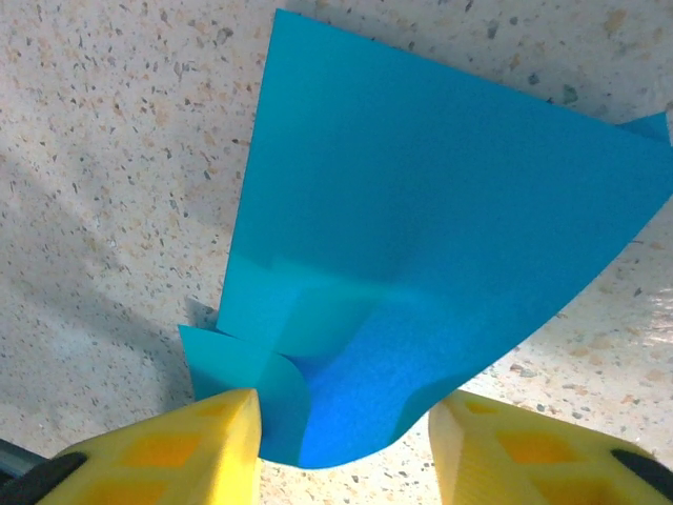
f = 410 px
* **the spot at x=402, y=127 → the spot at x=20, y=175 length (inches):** 7
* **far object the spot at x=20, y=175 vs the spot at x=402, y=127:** spot at x=20, y=175
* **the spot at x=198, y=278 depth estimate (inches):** 6
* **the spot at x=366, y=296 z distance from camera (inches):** 5
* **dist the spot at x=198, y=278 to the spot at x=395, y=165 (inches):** 4
